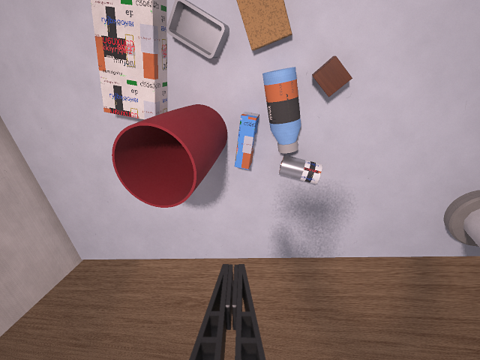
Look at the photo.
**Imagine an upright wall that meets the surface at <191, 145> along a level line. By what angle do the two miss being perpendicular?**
90 degrees.

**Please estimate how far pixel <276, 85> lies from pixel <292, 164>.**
4.7 in.

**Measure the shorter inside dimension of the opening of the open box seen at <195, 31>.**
1.5 in.

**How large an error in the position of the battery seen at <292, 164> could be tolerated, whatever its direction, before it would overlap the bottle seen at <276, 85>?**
0.4 in.

